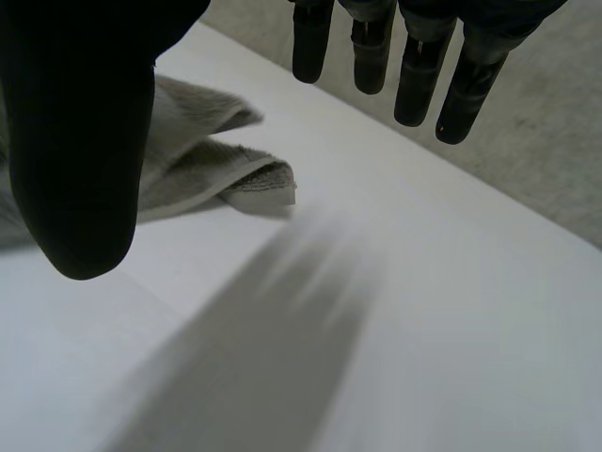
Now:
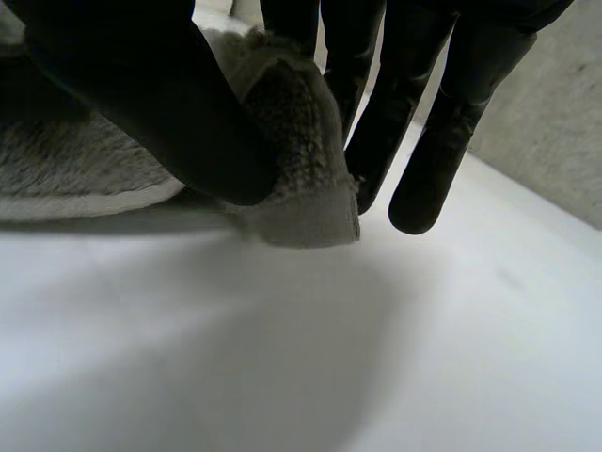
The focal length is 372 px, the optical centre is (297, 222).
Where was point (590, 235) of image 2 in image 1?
[374, 131]
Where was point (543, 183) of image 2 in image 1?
[350, 94]
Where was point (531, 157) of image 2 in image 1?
[340, 75]
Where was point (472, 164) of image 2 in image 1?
[297, 87]
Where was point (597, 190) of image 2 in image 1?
[382, 96]
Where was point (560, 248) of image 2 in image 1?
[338, 146]
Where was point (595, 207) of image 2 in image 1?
[383, 109]
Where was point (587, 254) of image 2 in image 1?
[359, 147]
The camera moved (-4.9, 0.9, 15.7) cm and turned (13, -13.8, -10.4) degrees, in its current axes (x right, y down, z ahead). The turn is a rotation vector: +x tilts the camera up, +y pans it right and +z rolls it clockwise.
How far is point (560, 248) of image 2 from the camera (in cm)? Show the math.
In image 1: (338, 146)
Lens distortion: small
Without the rotation = (338, 146) rotated by (-13, 13.8, 10.4) degrees = (437, 247)
Disparity in x = 437 - 560 = -123 px
Pixels from centre = 437 - 297 = 140 px
Depth = (focal length · move right - pixels from centre · move ahead) / disparity = (372 · (-4.9) - 140 · 15.7) / (-123) = (-1822.8 - 2198) / (-123) = -4020.8 / (-123) = 32.7 cm
